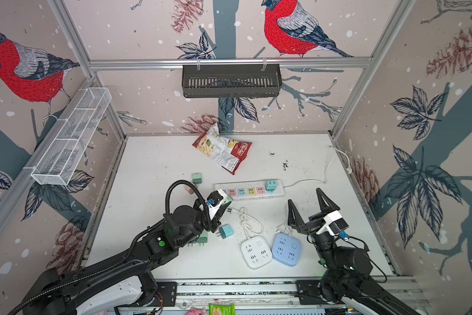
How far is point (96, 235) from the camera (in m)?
0.895
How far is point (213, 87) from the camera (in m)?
1.073
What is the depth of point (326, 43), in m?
0.909
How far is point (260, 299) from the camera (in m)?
0.743
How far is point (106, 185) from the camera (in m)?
1.085
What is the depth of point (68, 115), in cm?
80.1
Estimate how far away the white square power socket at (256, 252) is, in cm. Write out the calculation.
True span ≈ 10.8 cm
Opposite edges: (243, 258), (269, 245)
Span in the image = √((269 - 243)² + (258 - 245)²) = 29 px
Focal length ≈ 220 px
Distance = focal length · true span / span in the image = 220 · 10.8 / 29 = 81.9 cm
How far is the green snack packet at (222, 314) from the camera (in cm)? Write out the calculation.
True span ≈ 8.3 cm
Opposite edges: (208, 314), (235, 314)
Span in the image = 235 - 208 = 27 px
Distance = focal length · true span / span in the image = 220 · 8.3 / 27 = 67.6 cm
